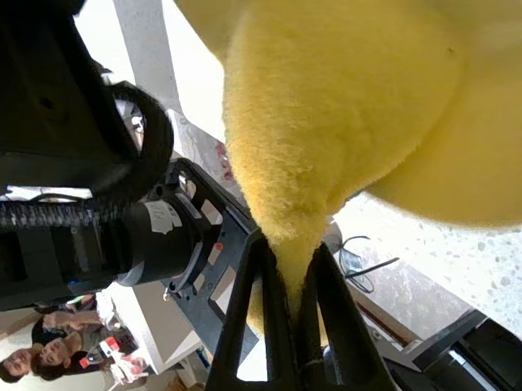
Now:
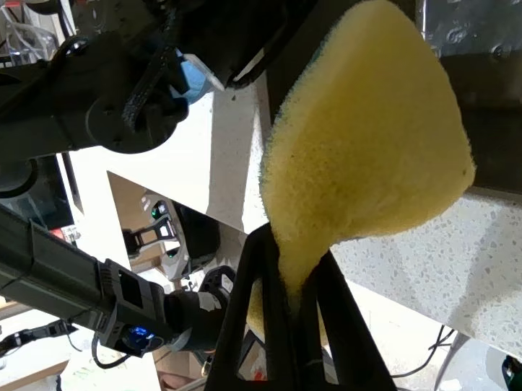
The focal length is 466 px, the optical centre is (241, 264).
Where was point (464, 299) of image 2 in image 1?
out of view
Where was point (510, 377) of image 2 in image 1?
hidden
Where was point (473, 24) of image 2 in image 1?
out of view
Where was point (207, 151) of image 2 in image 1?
out of view
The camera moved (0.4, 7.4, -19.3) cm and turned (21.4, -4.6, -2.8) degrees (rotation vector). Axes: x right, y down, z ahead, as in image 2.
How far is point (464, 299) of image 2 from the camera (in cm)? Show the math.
Match in image 1: out of view, so can't triangulate
Depth ≈ 31.2 cm
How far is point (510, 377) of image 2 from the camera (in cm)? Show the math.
Match in image 1: hidden, so can't triangulate
Depth ≈ 102.4 cm
